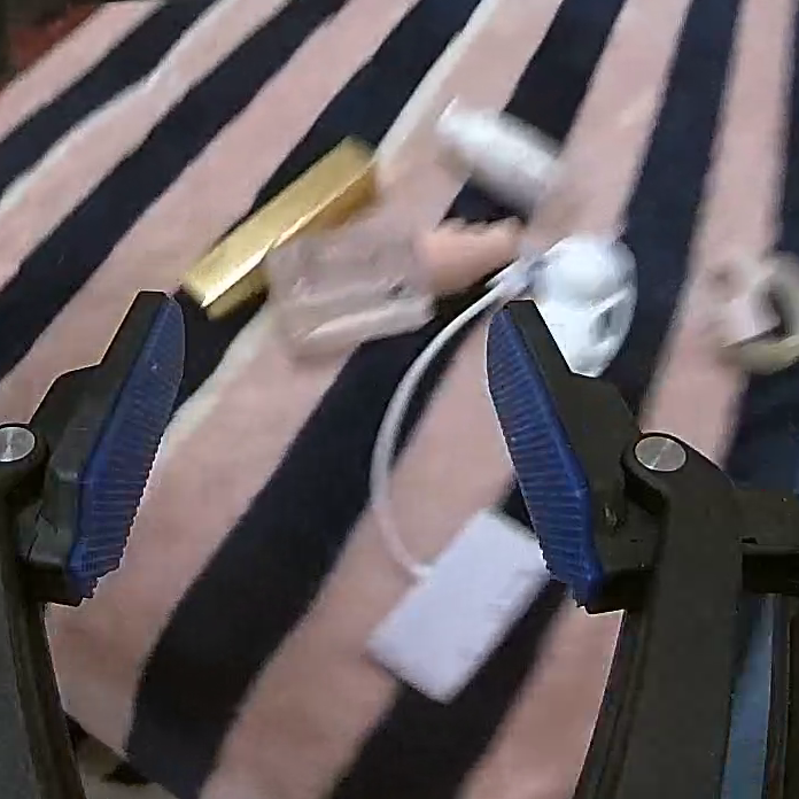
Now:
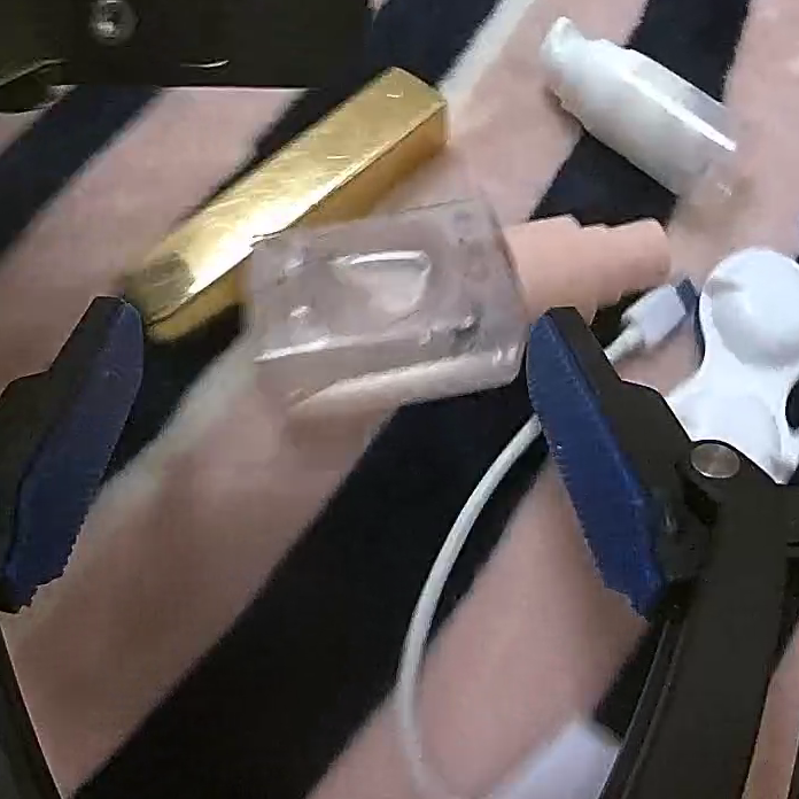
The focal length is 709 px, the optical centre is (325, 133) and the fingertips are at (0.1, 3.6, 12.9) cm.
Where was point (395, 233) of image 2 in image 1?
[354, 237]
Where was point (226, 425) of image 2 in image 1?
[255, 360]
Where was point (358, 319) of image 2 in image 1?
[336, 286]
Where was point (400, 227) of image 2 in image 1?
[357, 233]
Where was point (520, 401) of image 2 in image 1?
[435, 331]
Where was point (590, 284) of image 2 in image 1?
[473, 260]
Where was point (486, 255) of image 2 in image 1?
[409, 247]
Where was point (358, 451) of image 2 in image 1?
[339, 366]
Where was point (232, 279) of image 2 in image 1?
[254, 274]
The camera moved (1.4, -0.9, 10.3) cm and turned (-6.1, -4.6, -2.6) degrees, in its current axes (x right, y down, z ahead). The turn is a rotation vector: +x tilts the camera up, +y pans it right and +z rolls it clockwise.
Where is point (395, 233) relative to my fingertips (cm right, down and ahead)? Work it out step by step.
In image 1: (354, 237)
Lens distortion: small
Corrected for the turn = (354, 237) rotated by (6.1, 4.6, 2.6) degrees = (408, 164)
Disparity in y = 164 − 233 = -69 px
Pixels from centre = 164 − 133 = 31 px
Depth = (focal length × move down − pixels from centre × move ahead) / disparity = (709 × (-0.9) − 31 × 10.3) / (-69) = (-638.1 − 319.3) / (-69) = -957.4 / (-69) = 13.9 cm
Right of the camera = (x − centre x) × depth / focal length = (395 − 325) × 13.9 / 709 = 1.4 cm
Down from the camera = (y − centre y) × depth / focal length = (233 − 133) × 13.9 / 709 = 2.0 cm
From the fingertips = (right, down, depth) − fingertips = (1.4, 2.0, 13.9) − (0.1, 3.6, 12.9) = (1.3, -1.6, 1.0) cm
Is that point where the fingertips would close? maybe
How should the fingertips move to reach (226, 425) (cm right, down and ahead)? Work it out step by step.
In image 1: (255, 360)
Lens distortion: large, but it has little effect on this depth
Corrected for the turn = (255, 360) rotated by (6.1, 4.6, 2.6) degrees = (305, 276)
Disparity in y = 276 − 425 = -149 px
Pixels from centre = 276 − 133 = 143 px
Depth = (focal length × move down − pixels from centre × move ahead) / disparity = (709 × (-0.9) − 143 × 10.3) / (-149) = (-638.1 − 1472.9) / (-149) = -2111 / (-149) = 14.2 cm
Right of the camera ≈ -2.1 cm
Down from the camera ≈ 6.3 cm
From the fingertips = (right, down, depth) − fingertips = (-2.1, 6.3, 14.2) − (0.1, 3.6, 12.9) = (-2.2, 2.7, 1.3) cm
Is that point where the fingertips would close? no
